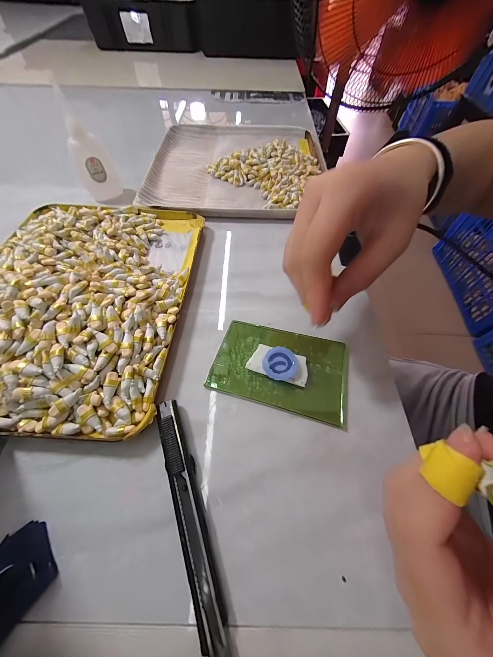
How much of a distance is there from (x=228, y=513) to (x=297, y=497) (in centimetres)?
4.5

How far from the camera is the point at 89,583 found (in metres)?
0.126

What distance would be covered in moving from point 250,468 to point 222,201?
299 mm

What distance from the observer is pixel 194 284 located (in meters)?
0.238

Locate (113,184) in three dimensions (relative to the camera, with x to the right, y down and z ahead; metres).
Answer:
(-0.171, -0.185, 0.300)

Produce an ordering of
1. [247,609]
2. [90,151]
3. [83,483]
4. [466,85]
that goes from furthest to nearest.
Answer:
[466,85] → [90,151] → [83,483] → [247,609]

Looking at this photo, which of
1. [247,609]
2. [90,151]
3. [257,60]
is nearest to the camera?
[247,609]

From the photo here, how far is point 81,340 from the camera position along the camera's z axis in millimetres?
168

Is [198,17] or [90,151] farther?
[198,17]

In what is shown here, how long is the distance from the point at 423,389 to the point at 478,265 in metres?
1.125

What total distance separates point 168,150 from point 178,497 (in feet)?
1.481

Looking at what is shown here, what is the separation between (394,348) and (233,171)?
1095 mm

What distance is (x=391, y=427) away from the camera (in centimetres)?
17.1

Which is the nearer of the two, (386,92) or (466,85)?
(386,92)

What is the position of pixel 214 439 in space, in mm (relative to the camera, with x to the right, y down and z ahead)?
(-22, 78, 164)

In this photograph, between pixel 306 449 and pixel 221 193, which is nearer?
pixel 306 449

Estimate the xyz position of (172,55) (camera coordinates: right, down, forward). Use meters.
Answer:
(-0.199, -0.731, 0.625)

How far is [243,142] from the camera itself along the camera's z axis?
396 mm

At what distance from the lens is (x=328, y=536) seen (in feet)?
0.463

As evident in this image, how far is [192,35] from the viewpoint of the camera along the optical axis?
592 millimetres

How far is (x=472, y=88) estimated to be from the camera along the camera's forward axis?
4.037ft

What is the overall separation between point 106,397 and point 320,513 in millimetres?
159

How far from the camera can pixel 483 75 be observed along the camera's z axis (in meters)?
1.163
